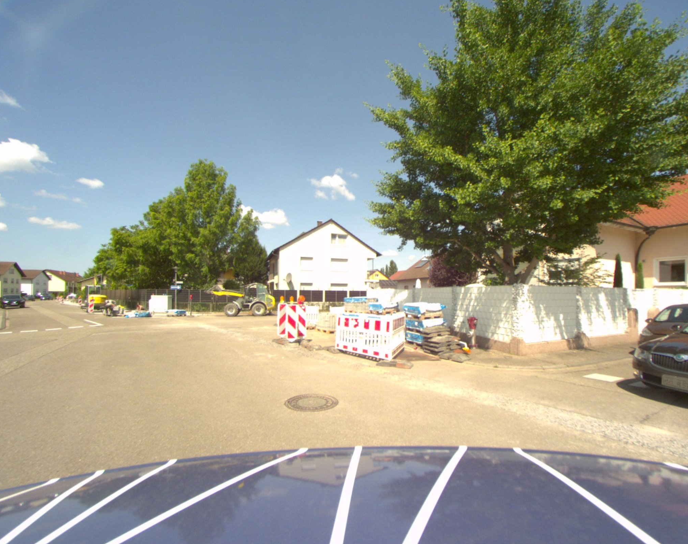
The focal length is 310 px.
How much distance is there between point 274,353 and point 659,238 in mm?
19608

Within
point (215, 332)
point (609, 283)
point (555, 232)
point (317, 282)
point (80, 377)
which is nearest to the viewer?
point (80, 377)

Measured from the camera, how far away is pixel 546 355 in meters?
8.28

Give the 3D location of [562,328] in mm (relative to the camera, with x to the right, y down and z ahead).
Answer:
(6565, 1710, 8847)

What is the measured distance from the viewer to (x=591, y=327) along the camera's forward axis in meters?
9.48

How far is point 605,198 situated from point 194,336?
1423cm

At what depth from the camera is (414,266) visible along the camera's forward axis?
164 feet

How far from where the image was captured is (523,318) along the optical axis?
321 inches

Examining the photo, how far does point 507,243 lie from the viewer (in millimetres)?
8635

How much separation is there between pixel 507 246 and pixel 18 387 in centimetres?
1180

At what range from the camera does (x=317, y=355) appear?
8.76 metres

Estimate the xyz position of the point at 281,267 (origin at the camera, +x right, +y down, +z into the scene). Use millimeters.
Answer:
(-6389, -437, 32573)

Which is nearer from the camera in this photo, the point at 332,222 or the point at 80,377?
the point at 80,377

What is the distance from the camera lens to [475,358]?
854cm

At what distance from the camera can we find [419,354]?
9.40 m

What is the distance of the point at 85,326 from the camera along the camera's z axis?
54.4ft

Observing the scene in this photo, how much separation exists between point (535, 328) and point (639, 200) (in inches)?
150

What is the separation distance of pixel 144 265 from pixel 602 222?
37.8m

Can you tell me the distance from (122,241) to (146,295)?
204 inches

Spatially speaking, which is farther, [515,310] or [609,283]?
[609,283]

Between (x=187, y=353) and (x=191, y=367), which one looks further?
(x=187, y=353)

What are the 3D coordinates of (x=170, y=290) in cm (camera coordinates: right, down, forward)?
(-1529, 169, 2820)

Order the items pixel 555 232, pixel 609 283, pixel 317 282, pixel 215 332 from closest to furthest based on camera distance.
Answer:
pixel 555 232 → pixel 215 332 → pixel 609 283 → pixel 317 282
